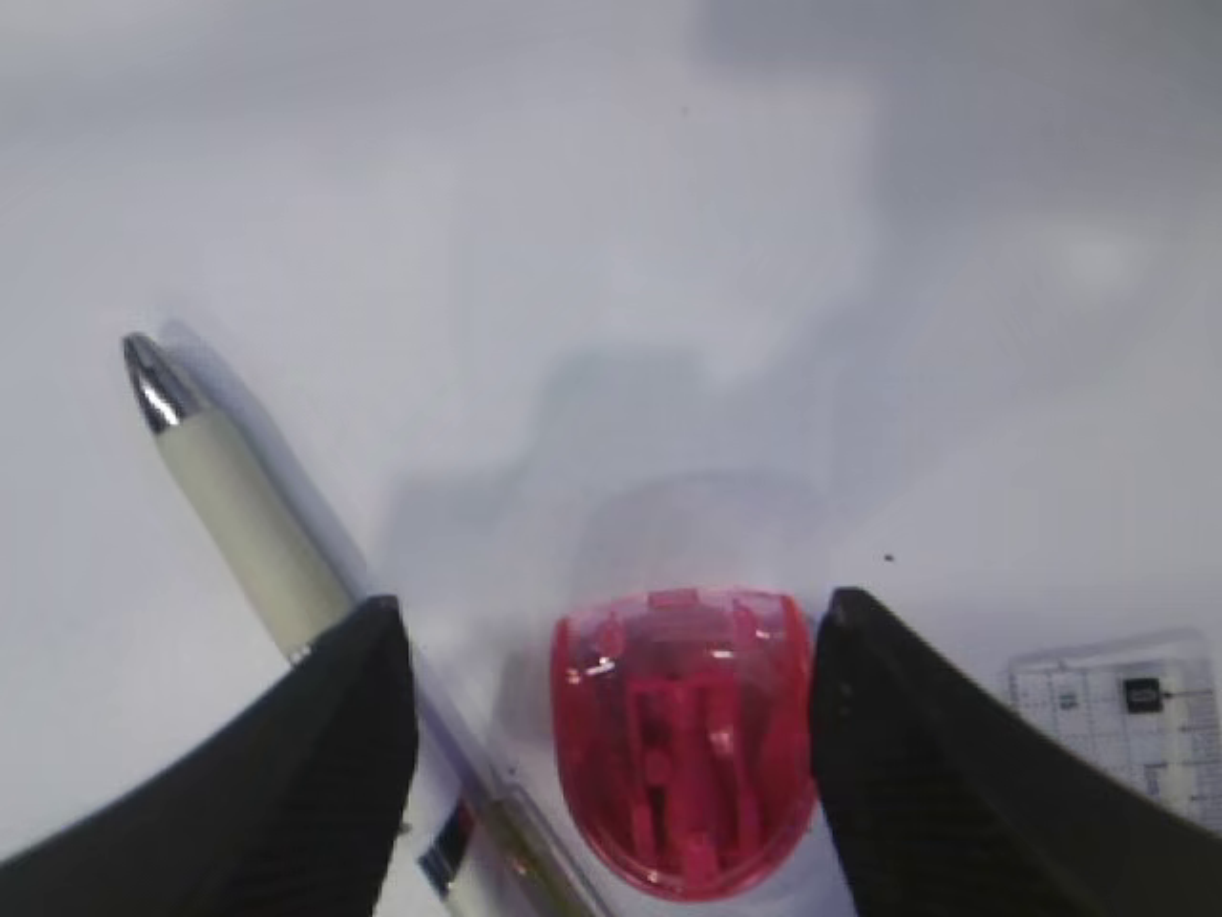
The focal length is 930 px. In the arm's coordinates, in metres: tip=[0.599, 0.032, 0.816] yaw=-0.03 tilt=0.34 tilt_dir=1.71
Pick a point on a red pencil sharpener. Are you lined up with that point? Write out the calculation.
Red pencil sharpener: at (684, 757)
Spot straight below the gripper: (611, 572)
Gap right in the picture ≈ 0.011 m
Gap up in the picture ≈ -0.023 m
Picture right, in the arm's axes = (cos(yaw), sin(yaw)) = (cos(-0.03), sin(-0.03)) = (1.000, -0.030)
Picture up, in the arm's axes = (-sin(yaw), cos(yaw)) = (0.030, 1.000)
Move = gap right * picture right + gap up * picture up = 0.011 * (1.000, -0.030) + (-0.023) * (0.030, 1.000) = (0.010, -0.023) m
Goal = tip + move = (0.599, 0.032) + (0.010, -0.023) = (0.609, 0.009) m
Distance to move = sqrt(0.010^2 + (-0.023)^2) = 0.025 m
Lined up (within 0.02 m)? 0.025 >= 0.02, so no
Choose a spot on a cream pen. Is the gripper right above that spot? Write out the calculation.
Cream pen: at (239, 507)
Spot straight below the gripper: (611, 572)
Gap right in the picture ≈ -0.054 m
Gap up in the picture ≈ 0.011 m
Picture right, in the arm's axes = (cos(yaw), sin(yaw)) = (cos(-0.03), sin(-0.03)) = (1.000, -0.030)
Picture up, in the arm's axes = (-sin(yaw), cos(yaw)) = (0.030, 1.000)
Move = gap right * picture right + gap up * picture up = -0.054 * (1.000, -0.030) + 0.011 * (0.030, 1.000) = (-0.054, 0.013) m
Goal = tip + move = (0.599, 0.032) + (-0.054, 0.013) = (0.545, 0.045) m
Distance to move = sqrt((-0.054)^2 + 0.013^2) = 0.056 m
Lined up (within 0.02 m)? 0.056 >= 0.02, so no
